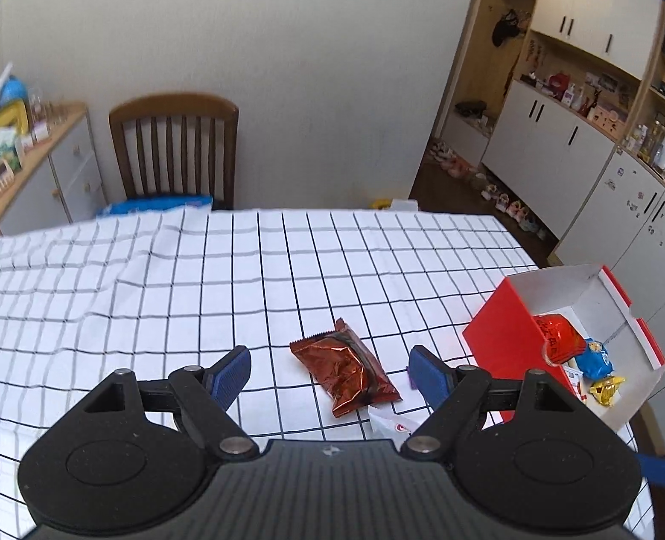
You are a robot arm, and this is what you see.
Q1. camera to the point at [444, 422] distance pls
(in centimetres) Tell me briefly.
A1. That's 6.5 centimetres.

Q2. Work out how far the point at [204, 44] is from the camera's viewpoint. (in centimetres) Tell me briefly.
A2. Roughly 69.2 centimetres.

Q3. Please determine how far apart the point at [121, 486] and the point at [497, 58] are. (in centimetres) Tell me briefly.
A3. roughly 313.6 centimetres

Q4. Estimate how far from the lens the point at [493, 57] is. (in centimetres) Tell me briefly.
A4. I'd estimate 210.1 centimetres.

